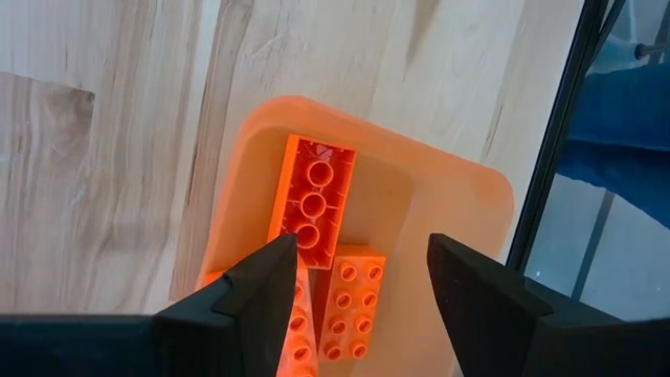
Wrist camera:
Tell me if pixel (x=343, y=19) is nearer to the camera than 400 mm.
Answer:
yes
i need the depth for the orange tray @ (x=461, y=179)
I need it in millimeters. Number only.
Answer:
232
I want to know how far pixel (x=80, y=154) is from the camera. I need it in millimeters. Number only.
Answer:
156
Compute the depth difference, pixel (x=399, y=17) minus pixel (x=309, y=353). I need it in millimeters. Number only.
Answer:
29
